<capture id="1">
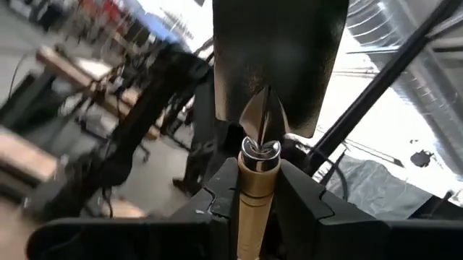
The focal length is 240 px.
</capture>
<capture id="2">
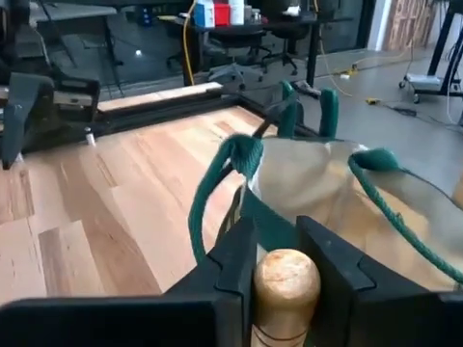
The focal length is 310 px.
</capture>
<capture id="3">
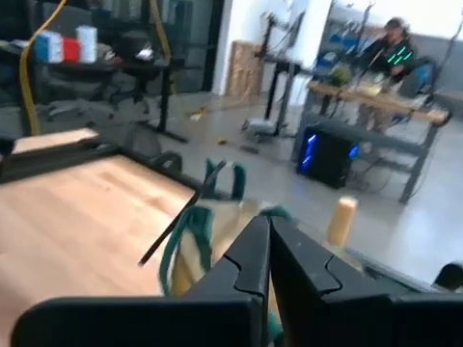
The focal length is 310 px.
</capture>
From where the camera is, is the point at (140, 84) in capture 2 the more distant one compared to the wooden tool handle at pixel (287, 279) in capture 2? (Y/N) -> Y
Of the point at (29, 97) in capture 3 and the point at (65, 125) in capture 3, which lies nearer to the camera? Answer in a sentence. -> Out of the point at (29, 97) in capture 3 and the point at (65, 125) in capture 3, closest to the camera is the point at (29, 97) in capture 3.
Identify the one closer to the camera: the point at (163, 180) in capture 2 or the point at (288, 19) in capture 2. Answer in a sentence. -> From the camera's viewpoint, the closer of the point at (163, 180) in capture 2 and the point at (288, 19) in capture 2 is the point at (163, 180) in capture 2.
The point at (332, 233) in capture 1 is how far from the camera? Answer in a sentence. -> The z-distance from the camera to the point at (332, 233) in capture 1 is 4.8 cm.
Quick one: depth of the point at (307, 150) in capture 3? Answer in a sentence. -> The point at (307, 150) in capture 3 lies at roughly 285.1 cm from the camera.
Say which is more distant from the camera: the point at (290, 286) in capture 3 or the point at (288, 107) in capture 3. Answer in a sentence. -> Ranking the point at (290, 286) in capture 3 and the point at (288, 107) in capture 3 by depth, the farther comes out as the point at (288, 107) in capture 3.
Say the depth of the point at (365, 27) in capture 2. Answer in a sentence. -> Measured from the camera, the point at (365, 27) in capture 2 is 465.4 cm away.
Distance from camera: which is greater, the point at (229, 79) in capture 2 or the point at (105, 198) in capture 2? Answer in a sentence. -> Seen from the camera, of the point at (229, 79) in capture 2 and the point at (105, 198) in capture 2 the further one is the point at (229, 79) in capture 2.
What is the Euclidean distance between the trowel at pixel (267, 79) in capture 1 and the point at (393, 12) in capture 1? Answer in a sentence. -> The estimated distance from the point at (393, 12) in capture 1 to the trowel at pixel (267, 79) in capture 1 is 261.1 cm.
